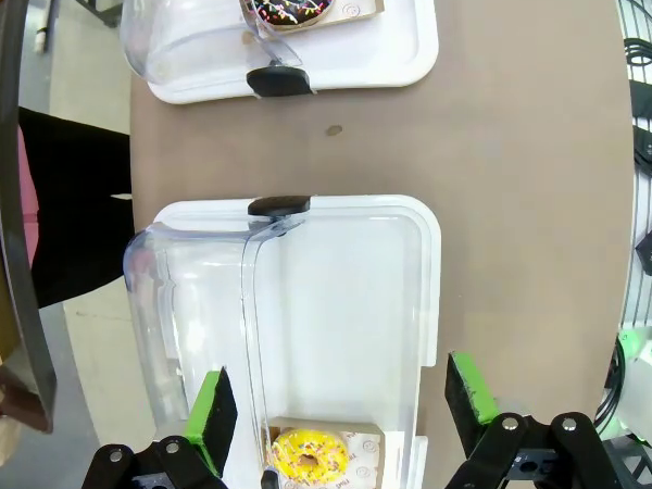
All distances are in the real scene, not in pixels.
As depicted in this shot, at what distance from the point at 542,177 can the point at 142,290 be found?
395 mm

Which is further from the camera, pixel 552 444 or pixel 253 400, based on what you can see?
pixel 253 400

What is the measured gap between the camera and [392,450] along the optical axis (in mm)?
439

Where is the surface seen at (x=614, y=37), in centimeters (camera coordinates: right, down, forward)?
(34.4, -24.9, 33.0)

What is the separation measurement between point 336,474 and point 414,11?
0.526 meters

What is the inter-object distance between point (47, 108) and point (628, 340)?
6.962ft

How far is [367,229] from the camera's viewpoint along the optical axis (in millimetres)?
397

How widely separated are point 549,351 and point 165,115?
52.5cm

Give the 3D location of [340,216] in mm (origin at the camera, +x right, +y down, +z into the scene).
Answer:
(15, -28, 396)

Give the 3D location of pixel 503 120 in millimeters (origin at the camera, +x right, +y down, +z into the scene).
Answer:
(185, -130, 368)

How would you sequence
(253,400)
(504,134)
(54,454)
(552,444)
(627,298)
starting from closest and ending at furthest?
(552,444), (504,134), (253,400), (627,298), (54,454)

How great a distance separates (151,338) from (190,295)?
0.194ft

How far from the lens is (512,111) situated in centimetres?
36.5

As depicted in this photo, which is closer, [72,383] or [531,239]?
[531,239]

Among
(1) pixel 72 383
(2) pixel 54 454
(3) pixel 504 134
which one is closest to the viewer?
(3) pixel 504 134

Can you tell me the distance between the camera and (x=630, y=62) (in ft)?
1.472

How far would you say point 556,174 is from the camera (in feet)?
1.216

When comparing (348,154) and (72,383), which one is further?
(72,383)

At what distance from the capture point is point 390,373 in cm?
42.4

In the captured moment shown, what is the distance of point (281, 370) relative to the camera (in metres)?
0.436

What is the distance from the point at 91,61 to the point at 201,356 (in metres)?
1.637

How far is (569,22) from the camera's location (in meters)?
0.336

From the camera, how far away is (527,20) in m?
0.343
